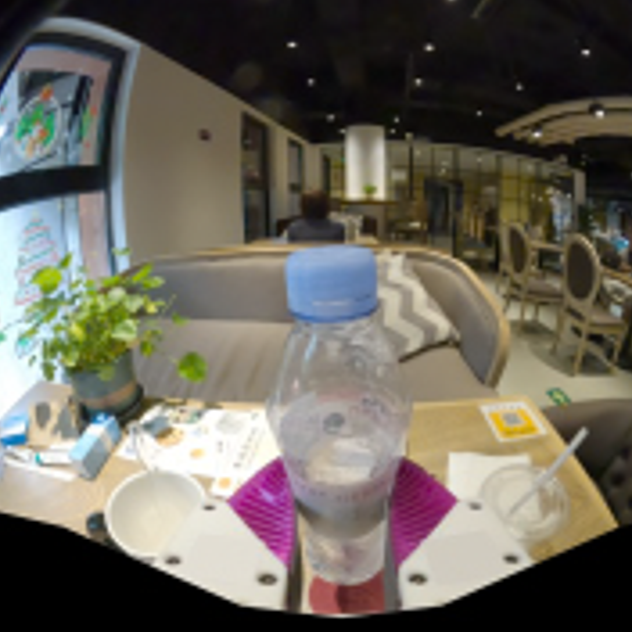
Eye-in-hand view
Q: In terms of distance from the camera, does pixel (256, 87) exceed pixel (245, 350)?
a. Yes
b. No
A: a
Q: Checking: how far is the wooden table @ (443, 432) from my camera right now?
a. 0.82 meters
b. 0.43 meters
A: b
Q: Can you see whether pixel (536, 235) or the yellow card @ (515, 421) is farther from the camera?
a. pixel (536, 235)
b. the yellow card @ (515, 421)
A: a
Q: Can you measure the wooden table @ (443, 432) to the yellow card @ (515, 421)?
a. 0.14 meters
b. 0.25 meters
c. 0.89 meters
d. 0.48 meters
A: a
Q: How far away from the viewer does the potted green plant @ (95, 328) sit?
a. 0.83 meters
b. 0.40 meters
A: b
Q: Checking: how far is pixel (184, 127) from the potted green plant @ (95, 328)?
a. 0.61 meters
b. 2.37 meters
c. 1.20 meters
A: b
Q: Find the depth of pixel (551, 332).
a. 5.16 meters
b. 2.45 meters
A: b
